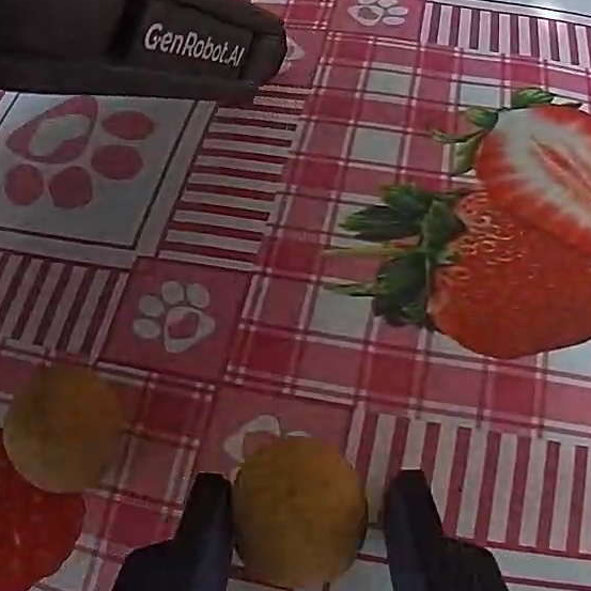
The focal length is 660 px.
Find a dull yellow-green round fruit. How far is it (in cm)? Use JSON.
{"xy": [301, 514], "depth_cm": 11.3}
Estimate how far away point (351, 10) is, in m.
0.200
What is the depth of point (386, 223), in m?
0.159
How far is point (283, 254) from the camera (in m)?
0.156
